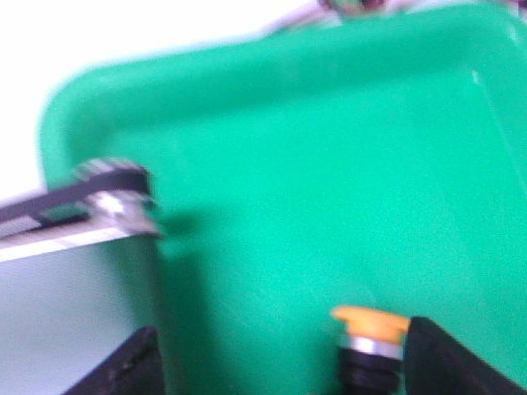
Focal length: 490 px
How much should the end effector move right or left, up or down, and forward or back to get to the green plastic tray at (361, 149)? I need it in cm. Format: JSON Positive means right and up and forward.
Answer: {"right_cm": 4.1, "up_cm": 1.7, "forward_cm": 16.8}
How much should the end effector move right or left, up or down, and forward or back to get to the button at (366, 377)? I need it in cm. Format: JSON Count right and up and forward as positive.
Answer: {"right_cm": 3.3, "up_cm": -5.9, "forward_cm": 7.0}
